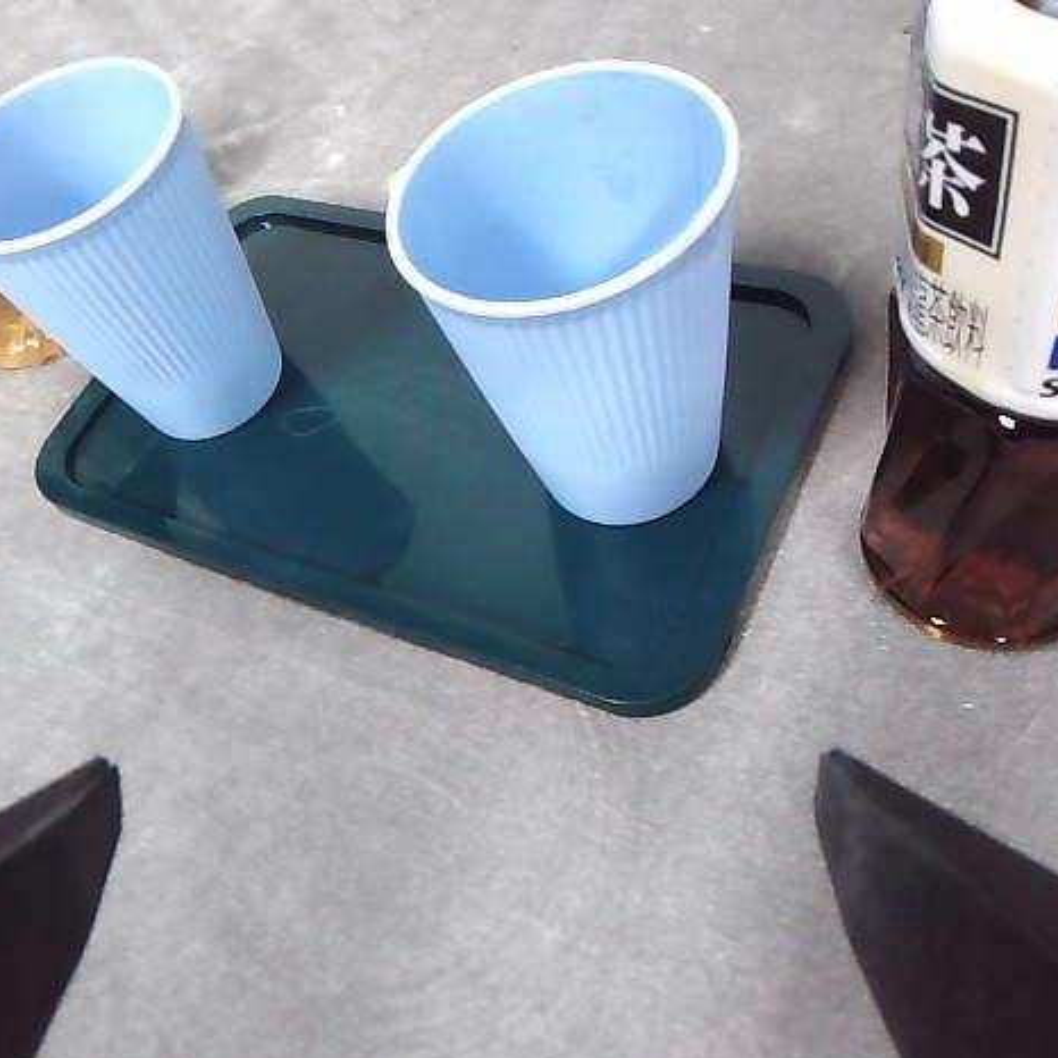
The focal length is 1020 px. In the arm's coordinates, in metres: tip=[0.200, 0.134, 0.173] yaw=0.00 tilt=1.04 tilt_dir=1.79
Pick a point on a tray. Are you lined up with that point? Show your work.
Tray: pixel (371, 498)
Where the gripper would land if lowered straight down: (683, 1037)
Offset right in the image ≈ -0.083 m
Offset up in the image ≈ 0.167 m
Image right, in the arm's axes = (cos(yaw), sin(yaw)) = (cos(0.00), sin(0.00)) = (1.000, 0.000)
Image up, in the arm's axes = (-sin(yaw), cos(yaw)) = (0.000, 1.000)
Move = offset right · image right + offset up · image up = -0.083 · (1.000, 0.000) + 0.167 · (0.000, 1.000) = (-0.083, 0.167) m
New position = tip + move = (0.200, 0.134) + (-0.083, 0.167) = (0.117, 0.301) m
Length of the move = √((-0.083)² + 0.167²) = 0.186 m
Lined up (within 0.02 m)? 0.186 ≥ 0.02, so no
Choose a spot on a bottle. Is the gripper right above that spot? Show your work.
Bottle: pixel (1027, 464)
Where the gripper would land if lowered straight down: (683, 1037)
Offset right in the image ≈ 0.091 m
Offset up in the image ≈ 0.084 m
Image right, in the arm's axes = (cos(yaw), sin(yaw)) = (cos(0.00), sin(0.00)) = (1.000, 0.000)
Image up, in the arm's axes = (-sin(yaw), cos(yaw)) = (0.000, 1.000)
Move = offset right · image right + offset up · image up = 0.091 · (1.000, 0.000) + 0.084 · (0.000, 1.000) = (0.091, 0.084) m
New position = tip + move = (0.200, 0.134) + (0.091, 0.084) = (0.291, 0.218) m
Length of the move = √(0.091² + 0.084²) = 0.124 m
Lined up (within 0.02 m)? 0.124 ≥ 0.02, so no
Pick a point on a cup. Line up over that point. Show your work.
Cup: pixel (73, 191)
Where the gripper would land if lowered straight down: (683, 1037)
Offset right in the image ≈ -0.160 m
Offset up in the image ≈ 0.250 m
Image right, in the arm's axes = (cos(yaw), sin(yaw)) = (cos(0.00), sin(0.00)) = (1.000, 0.000)
Image up, in the arm's axes = (-sin(yaw), cos(yaw)) = (0.000, 1.000)
Move = offset right · image right + offset up · image up = -0.160 · (1.000, 0.000) + 0.250 · (0.000, 1.000) = (-0.160, 0.250) m
New position = tip + move = (0.200, 0.134) + (-0.160, 0.250) = (0.040, 0.384) m
Length of the move = √((-0.160)² + 0.250²) = 0.297 m
Lined up already (within 0.02 m)? 0.297 ≥ 0.02, so no
